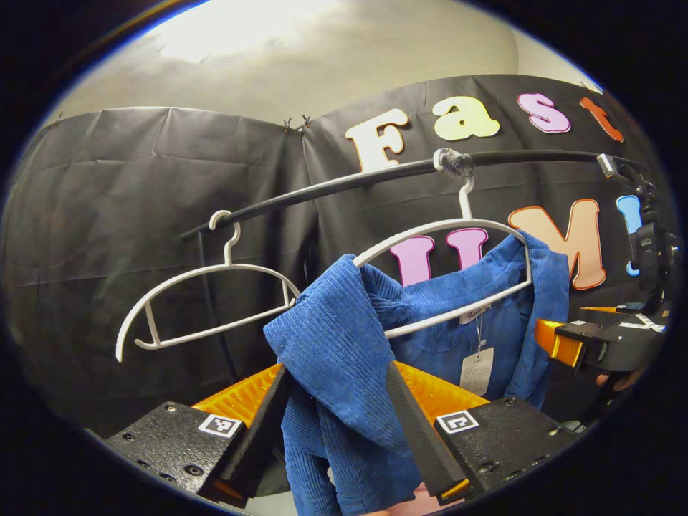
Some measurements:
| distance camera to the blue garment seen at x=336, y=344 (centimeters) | 12.3 |
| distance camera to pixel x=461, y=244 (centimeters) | 63.2 |
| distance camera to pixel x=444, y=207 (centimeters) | 66.6 |
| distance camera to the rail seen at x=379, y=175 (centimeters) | 23.4 |
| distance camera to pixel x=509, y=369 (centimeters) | 22.7 |
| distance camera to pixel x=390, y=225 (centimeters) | 76.4 |
